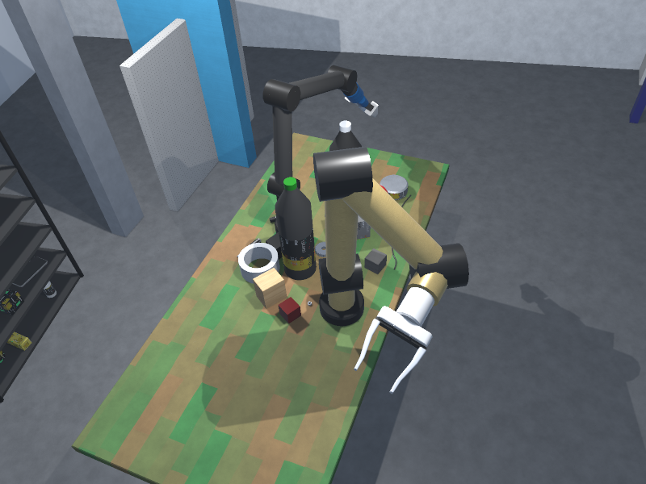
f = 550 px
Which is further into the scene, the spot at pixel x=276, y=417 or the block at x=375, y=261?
The block at x=375, y=261.
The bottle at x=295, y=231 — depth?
4.4 feet.
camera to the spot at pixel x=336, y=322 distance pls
4.4 feet.
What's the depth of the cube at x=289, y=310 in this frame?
4.5 feet.
